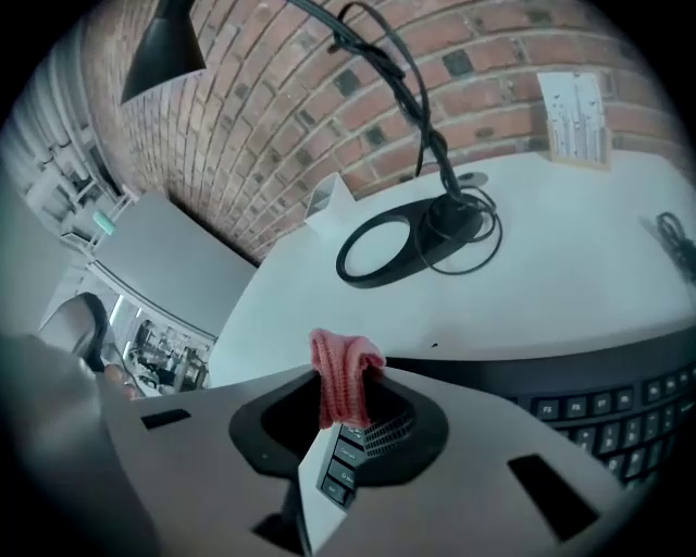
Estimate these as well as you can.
Does the cloth at [345, 381] lie beyond 7.7 inches of the camera? (yes/no)
no
Does the point at [373, 214] lie beyond 20 inches of the camera? (yes/no)
no
Does the point at [224, 373] lie beyond 30 inches of the camera? (yes/no)
no
Does the point at [360, 334] lie beyond 5 inches of the camera? (yes/no)
yes
Does the point at [457, 330] lie beyond 8.9 inches of the camera? (yes/no)
no
Does the point at [194, 240] lie beyond 50 inches of the camera? (yes/no)
no
Roughly how far is the cloth at [345, 381] from the point at [373, 214] in the actual scene?
11.8 inches
Check which of the point at [212, 222] and the point at [272, 393] is farther from the camera.
the point at [212, 222]
